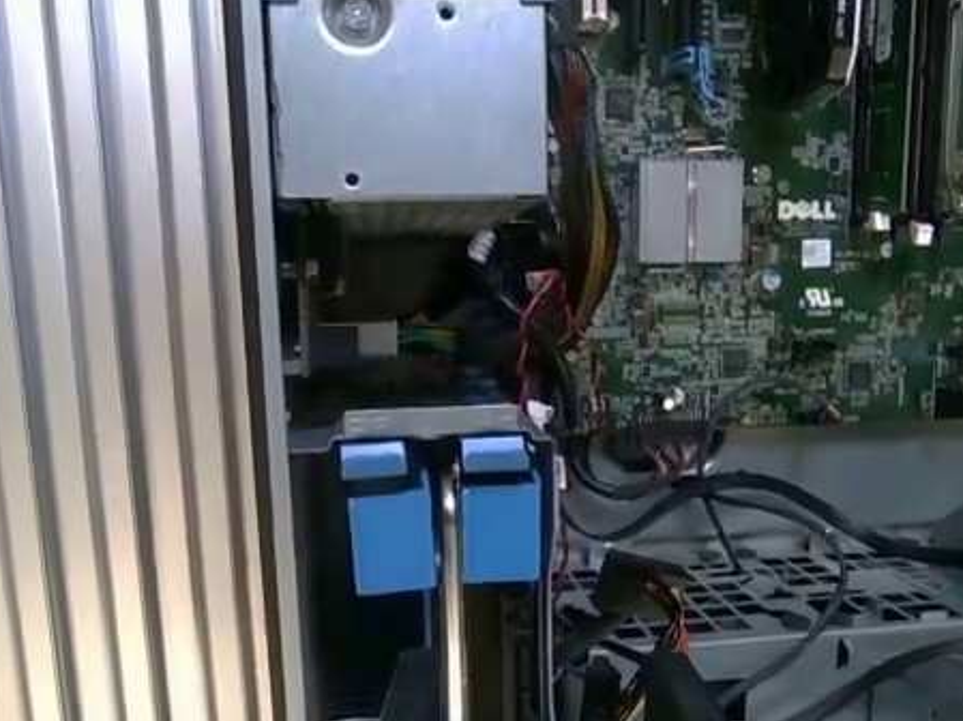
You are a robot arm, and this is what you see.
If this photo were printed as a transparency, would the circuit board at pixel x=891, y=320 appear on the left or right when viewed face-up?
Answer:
Right.
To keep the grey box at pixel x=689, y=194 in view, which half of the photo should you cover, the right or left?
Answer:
Left.
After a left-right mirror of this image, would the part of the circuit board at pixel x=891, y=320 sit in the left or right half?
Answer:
Left.
